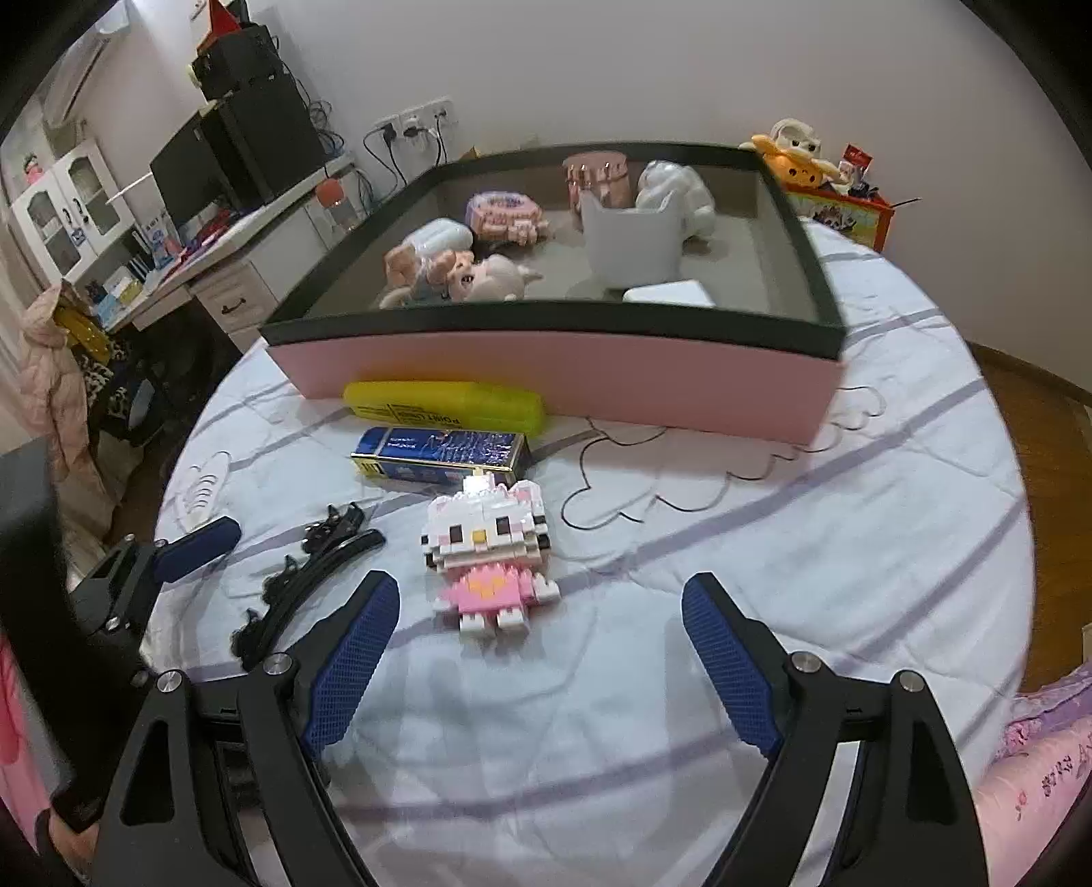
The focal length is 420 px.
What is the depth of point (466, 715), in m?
0.120
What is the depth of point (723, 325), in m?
0.121
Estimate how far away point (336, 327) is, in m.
0.174
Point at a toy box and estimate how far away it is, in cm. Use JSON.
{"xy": [400, 454], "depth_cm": 17.4}
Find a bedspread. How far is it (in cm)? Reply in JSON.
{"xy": [578, 752], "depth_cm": 10.7}
